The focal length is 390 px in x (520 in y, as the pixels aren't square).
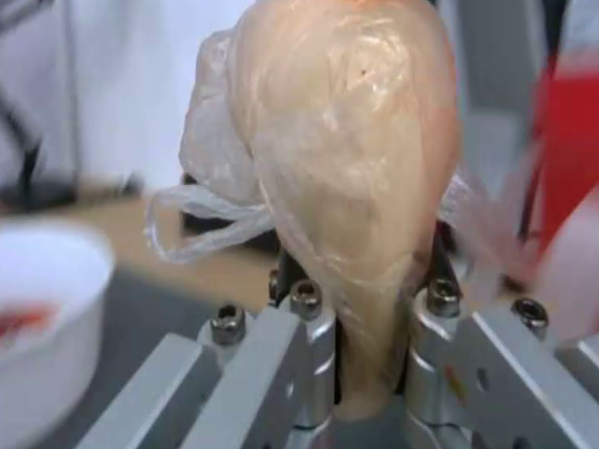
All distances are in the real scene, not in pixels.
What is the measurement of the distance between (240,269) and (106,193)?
0.41 meters

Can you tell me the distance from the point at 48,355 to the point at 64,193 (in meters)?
0.59

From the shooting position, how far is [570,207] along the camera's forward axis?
0.14 meters

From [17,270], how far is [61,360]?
163 millimetres

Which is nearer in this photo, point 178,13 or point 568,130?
point 568,130

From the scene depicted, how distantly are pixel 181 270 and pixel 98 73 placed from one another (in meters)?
0.50

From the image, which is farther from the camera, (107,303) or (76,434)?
(107,303)

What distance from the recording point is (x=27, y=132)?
869mm

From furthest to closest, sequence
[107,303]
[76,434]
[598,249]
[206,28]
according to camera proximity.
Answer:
[206,28]
[107,303]
[76,434]
[598,249]

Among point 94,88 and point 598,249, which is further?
point 94,88

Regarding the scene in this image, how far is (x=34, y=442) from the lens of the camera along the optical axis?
37.3cm

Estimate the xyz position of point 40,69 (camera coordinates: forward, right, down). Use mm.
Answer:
(923, -598, -270)

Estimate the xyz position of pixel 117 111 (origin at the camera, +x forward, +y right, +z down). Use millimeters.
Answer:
(919, -419, -196)

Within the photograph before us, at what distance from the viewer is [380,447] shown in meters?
0.37

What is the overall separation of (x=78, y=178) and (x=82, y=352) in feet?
2.36

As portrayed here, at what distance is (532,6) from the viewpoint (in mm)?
1344

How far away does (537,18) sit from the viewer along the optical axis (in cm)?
137.8

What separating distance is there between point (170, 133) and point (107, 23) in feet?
0.78

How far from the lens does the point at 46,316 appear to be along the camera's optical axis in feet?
1.54

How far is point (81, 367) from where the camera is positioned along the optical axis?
403mm

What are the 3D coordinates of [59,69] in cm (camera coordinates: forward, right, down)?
(94.4, -56.8, -27.6)

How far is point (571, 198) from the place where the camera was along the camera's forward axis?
0.14 metres

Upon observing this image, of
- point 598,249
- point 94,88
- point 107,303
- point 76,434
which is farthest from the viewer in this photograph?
point 94,88
